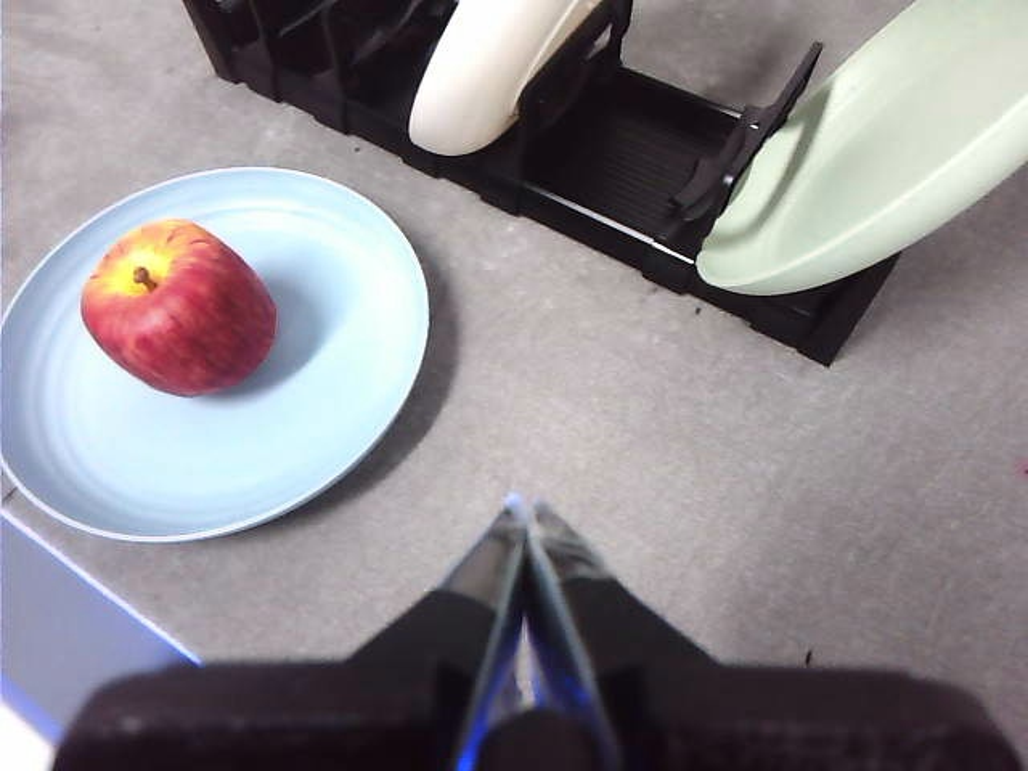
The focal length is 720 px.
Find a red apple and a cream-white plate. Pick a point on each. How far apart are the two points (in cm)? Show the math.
Red apple: pixel (179, 307), depth ≈ 28.8 cm
Cream-white plate: pixel (481, 65), depth ≈ 27.0 cm
Gap across the image ≈ 14.9 cm
Depth gap = 28.8 − 27.0 = 1.8 cm
Distance = √(gap across the image² + depth gap²) = √(14.9² + 1.8²) = 15.0 cm
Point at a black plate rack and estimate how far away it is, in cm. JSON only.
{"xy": [612, 153], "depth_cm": 41.0}
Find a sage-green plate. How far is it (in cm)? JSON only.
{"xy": [874, 159], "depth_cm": 32.7}
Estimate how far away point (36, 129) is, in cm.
43.4
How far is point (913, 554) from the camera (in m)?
0.30
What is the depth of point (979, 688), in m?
0.28
